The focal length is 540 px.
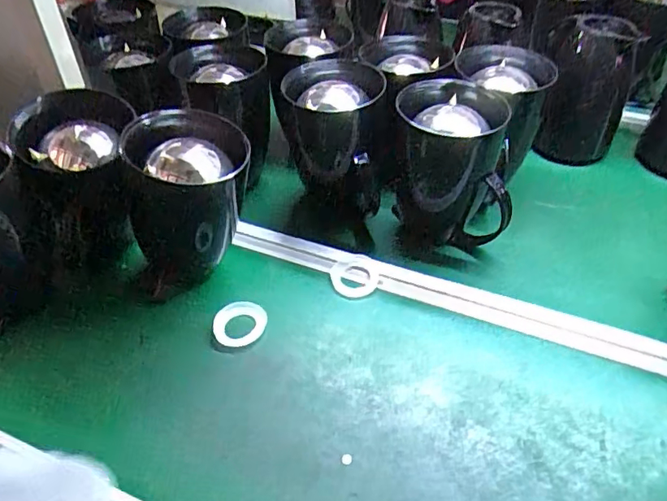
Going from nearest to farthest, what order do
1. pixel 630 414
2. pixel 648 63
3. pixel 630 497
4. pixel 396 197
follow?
1. pixel 630 497
2. pixel 630 414
3. pixel 396 197
4. pixel 648 63

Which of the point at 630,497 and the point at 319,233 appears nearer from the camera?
the point at 630,497

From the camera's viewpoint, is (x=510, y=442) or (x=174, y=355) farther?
(x=174, y=355)

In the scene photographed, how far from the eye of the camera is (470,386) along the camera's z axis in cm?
55.8

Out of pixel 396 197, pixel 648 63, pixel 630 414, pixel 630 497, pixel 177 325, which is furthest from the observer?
pixel 648 63

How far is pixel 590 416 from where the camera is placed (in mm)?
533

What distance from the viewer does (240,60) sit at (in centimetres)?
75.7

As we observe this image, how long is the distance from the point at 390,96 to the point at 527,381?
356 millimetres

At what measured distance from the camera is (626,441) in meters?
0.52

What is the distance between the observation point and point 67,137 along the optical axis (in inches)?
23.77

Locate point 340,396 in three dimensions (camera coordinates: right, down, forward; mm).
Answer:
(8, 150, 550)

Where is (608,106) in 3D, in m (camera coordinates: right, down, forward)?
(0.437, -0.229, 0.849)

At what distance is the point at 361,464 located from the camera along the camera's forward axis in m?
0.50

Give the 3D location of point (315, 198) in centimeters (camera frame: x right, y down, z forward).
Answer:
(-2.6, -7.4, 76.6)

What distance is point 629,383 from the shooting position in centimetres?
56.5

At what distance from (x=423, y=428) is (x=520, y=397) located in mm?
108

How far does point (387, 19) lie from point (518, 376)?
0.60m

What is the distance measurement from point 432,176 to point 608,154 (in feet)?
1.35

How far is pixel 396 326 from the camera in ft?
2.04

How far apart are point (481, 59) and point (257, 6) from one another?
0.70 metres

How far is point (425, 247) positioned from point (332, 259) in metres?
0.14

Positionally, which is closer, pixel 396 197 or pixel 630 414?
pixel 630 414

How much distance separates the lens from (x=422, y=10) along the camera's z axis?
905mm
